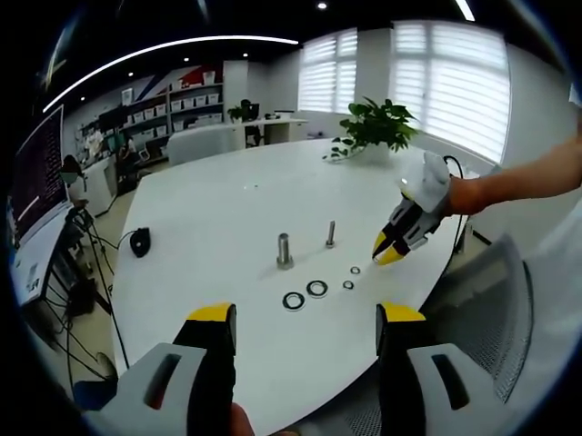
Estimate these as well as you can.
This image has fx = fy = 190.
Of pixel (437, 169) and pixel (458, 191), pixel (458, 191) is lower.
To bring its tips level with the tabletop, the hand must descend 156 millimeters.
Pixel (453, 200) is 174 millimeters above the tabletop.
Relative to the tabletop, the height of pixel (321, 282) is 0 millimeters.
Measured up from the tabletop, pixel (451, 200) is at 173 millimeters.
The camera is 270 millimeters above the tabletop.
